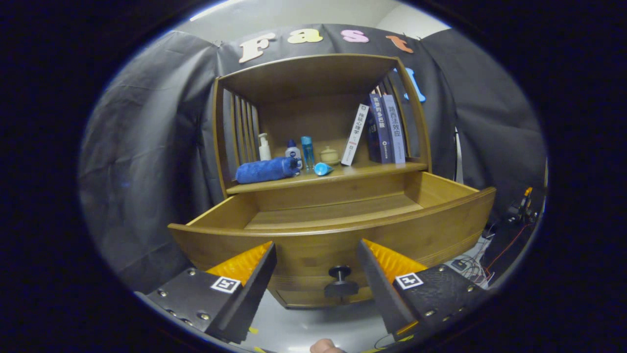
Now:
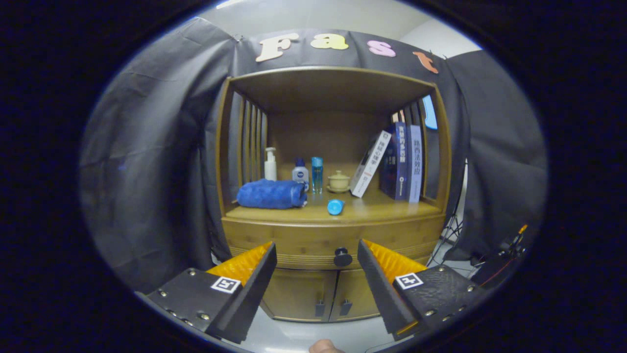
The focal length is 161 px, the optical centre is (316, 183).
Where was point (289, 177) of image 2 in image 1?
[282, 156]
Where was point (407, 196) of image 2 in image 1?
[393, 158]
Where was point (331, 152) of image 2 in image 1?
[319, 131]
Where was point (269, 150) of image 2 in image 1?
[262, 135]
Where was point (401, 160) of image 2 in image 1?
[381, 125]
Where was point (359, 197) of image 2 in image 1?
[349, 165]
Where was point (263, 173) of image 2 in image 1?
[259, 157]
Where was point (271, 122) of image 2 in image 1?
[261, 113]
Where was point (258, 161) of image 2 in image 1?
[253, 147]
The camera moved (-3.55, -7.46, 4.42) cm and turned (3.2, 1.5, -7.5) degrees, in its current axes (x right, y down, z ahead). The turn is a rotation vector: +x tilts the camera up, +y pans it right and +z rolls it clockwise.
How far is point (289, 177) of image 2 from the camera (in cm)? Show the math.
Same point in image 1: (282, 156)
Lens distortion: small
Without the rotation = (282, 156) rotated by (-3.2, -1.5, 7.5) degrees = (281, 161)
Disparity in y = 161 - 177 = -16 px
Pixels from centre = 161 - 183 = -22 px
Depth = (focal length × move down - pixels from centre × move ahead) / disparity = (161 × (-7.46) - (-22) × 4.42) / (-16) = (-1201.06 - (-97.24)) / (-16) = -1103.82 / (-16) = 69.0 cm
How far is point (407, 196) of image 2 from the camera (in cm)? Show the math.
Same point in image 1: (393, 158)
Lens distortion: too large to triangulate
Depth by eye ≈ 42.6 cm
